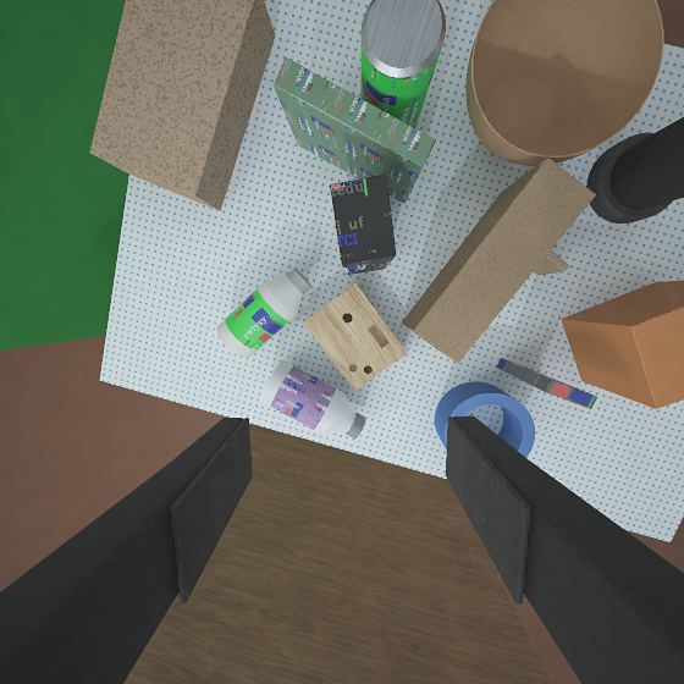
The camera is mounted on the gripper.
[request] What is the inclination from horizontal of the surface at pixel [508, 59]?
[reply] 49°
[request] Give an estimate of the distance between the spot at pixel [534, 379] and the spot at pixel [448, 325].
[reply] 107 mm
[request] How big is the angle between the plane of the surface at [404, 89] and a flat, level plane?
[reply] 90°
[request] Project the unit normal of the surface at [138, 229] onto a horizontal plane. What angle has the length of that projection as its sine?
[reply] 0°
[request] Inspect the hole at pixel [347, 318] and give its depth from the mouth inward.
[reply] 21 mm
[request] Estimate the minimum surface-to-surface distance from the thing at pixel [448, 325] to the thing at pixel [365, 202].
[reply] 58 mm
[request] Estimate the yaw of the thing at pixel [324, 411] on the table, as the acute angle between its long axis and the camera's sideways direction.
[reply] 29°
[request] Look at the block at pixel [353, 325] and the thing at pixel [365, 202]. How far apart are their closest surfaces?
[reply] 12 mm
